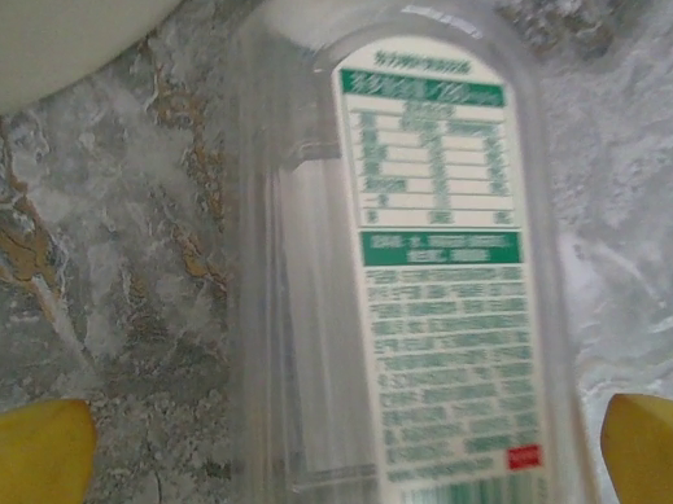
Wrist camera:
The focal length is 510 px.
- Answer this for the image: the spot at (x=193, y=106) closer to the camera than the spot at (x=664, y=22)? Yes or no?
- yes
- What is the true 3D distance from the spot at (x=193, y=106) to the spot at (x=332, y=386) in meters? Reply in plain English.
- I get 0.087 meters.
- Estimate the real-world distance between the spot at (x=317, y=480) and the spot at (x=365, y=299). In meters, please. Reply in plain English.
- Somewhere around 0.025 meters.
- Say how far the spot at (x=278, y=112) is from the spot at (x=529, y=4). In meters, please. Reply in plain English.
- Estimated: 0.133 meters.
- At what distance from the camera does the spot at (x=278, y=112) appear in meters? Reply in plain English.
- It's about 0.072 meters away.
